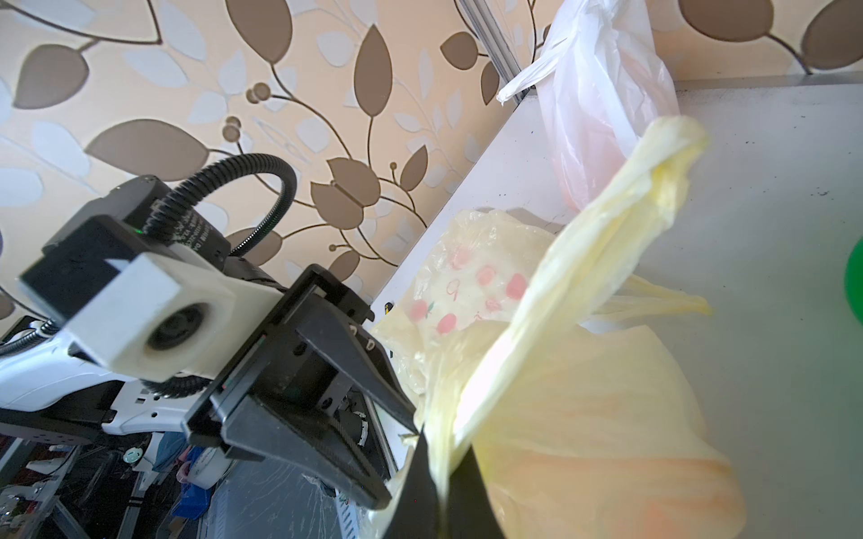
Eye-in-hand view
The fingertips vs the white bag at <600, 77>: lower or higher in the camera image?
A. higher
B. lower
B.
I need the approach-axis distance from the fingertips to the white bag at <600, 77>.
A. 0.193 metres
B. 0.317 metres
B.
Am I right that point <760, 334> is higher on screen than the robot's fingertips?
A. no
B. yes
B.
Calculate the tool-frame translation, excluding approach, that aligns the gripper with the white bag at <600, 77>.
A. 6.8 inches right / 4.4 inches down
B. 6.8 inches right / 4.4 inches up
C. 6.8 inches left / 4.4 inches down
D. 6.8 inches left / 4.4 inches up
B.
